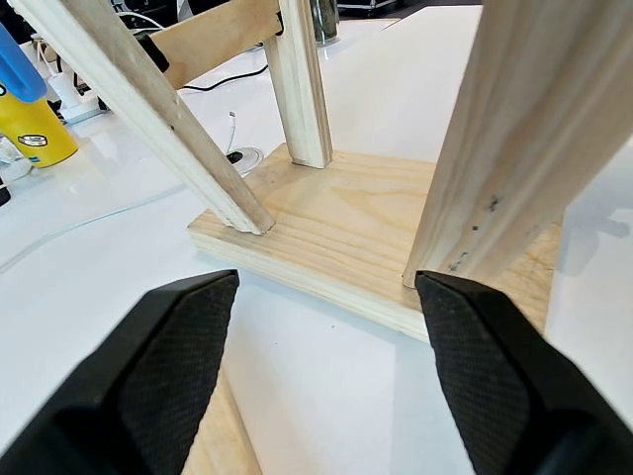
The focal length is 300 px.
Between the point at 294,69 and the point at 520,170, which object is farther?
the point at 294,69

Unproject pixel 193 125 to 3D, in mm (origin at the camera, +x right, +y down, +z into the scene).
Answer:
(-67, -70, 156)

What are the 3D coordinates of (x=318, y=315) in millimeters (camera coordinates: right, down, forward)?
(-3, 35, 189)

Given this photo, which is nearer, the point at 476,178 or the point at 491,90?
the point at 491,90

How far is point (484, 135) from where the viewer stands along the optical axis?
0.074 metres

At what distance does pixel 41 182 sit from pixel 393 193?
19.14 inches

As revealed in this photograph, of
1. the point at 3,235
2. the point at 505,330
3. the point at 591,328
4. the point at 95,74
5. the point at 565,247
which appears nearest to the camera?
the point at 505,330

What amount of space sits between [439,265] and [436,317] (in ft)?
0.163

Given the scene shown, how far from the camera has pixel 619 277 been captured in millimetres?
172

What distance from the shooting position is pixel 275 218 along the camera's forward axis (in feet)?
0.738

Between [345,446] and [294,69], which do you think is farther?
[294,69]

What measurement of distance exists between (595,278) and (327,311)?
159 mm

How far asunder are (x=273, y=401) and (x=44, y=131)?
0.528 m

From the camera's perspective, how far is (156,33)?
0.150 m

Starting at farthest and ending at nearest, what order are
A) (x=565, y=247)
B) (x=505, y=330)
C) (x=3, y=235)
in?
(x=3, y=235), (x=565, y=247), (x=505, y=330)

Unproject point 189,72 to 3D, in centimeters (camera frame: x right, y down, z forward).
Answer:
(-7.3, -10.3, 16.5)

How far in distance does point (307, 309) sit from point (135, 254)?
175 mm

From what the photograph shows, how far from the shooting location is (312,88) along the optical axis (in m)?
0.224

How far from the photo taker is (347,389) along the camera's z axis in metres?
0.157

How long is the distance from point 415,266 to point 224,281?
88mm

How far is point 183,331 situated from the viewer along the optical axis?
0.225 ft

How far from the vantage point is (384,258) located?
0.181 meters

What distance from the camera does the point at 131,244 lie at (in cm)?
27.5
